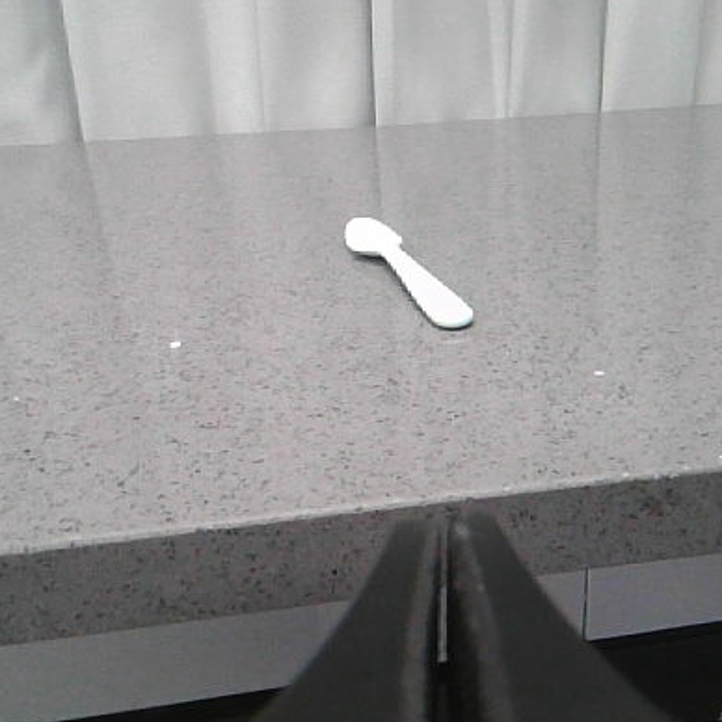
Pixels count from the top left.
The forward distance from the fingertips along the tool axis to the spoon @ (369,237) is 43.9 cm.
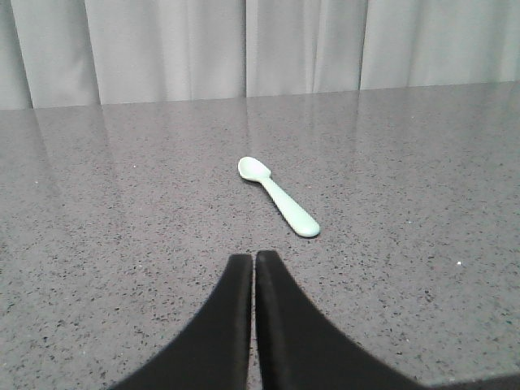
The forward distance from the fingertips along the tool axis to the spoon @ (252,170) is 30.5 cm.
